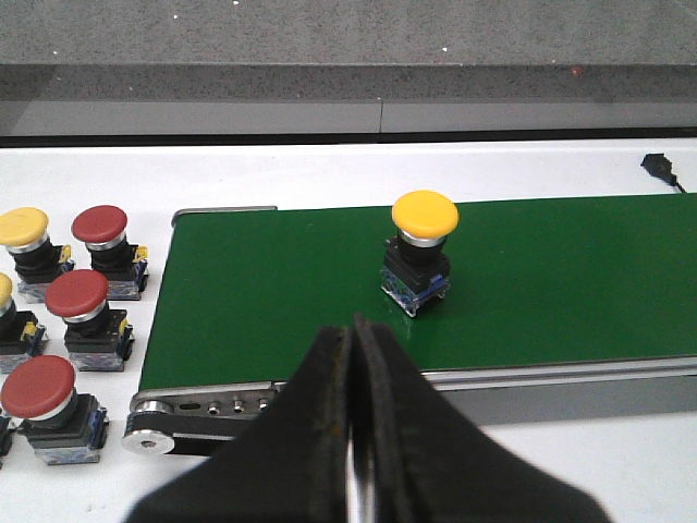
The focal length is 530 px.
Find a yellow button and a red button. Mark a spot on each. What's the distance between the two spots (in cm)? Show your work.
Yellow button: at (422, 213), depth: about 30.1 cm
Red button: at (41, 381), depth: about 30.1 cm
Difference across the image: about 23.3 cm
Depth difference = 30.1 - 30.1 = 0.0 cm
Total distance = sqrt(difference across the image^2 + depth difference^2) = sqrt(23.3^2 + 0.0^2) = 23.3 cm
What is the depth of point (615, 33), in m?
0.580
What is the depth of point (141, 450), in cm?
29.6
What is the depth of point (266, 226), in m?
0.402
